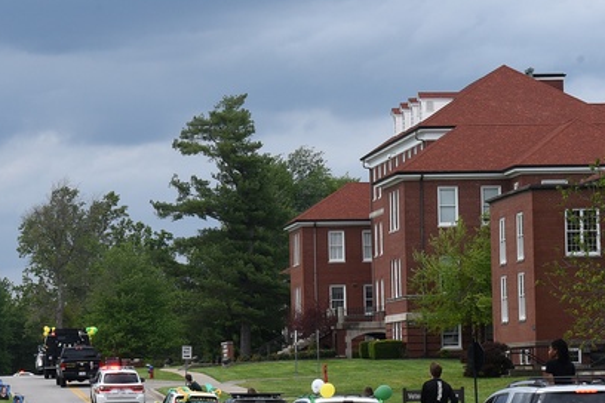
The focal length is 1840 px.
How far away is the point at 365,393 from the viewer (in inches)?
2078

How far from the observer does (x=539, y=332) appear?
7942cm

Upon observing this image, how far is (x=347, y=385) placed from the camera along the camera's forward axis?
7872 centimetres

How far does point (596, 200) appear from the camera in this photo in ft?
161

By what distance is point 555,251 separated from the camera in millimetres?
78577

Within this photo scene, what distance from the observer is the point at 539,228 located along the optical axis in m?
78.9

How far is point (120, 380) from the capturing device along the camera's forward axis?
7134cm
